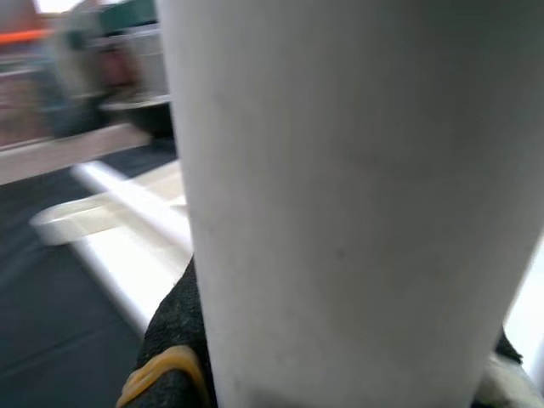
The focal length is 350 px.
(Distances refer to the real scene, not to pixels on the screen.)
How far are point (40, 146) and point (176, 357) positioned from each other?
1.091 meters

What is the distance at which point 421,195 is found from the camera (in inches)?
1.72

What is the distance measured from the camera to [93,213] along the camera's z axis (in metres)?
0.426

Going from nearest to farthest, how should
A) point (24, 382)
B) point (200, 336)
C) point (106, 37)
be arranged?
point (200, 336)
point (24, 382)
point (106, 37)

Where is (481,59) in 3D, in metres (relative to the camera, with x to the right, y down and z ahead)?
(0.023, -0.015, 0.038)

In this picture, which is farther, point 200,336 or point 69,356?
point 69,356

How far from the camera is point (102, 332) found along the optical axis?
0.967 ft

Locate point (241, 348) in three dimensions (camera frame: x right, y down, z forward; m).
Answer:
(-0.006, 0.026, 0.060)

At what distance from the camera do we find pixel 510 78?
4.0 cm

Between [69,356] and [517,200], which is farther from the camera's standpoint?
[69,356]

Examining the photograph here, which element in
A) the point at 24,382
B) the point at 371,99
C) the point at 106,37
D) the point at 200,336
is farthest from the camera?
the point at 106,37

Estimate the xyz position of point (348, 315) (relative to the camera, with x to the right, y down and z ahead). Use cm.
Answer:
(1.1, 1.7, 5.1)

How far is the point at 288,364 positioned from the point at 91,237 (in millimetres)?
380

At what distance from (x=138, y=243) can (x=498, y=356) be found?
1.111 ft

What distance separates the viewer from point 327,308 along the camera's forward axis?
0.168 feet

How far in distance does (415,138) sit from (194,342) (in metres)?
0.053

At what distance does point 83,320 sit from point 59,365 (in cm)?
4.4

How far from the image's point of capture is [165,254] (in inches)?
12.78

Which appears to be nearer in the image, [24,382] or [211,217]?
[211,217]

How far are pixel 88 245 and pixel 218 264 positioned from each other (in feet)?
1.178

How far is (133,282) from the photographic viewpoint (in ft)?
0.981

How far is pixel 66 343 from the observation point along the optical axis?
11.46 inches

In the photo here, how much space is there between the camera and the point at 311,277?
5.0 cm
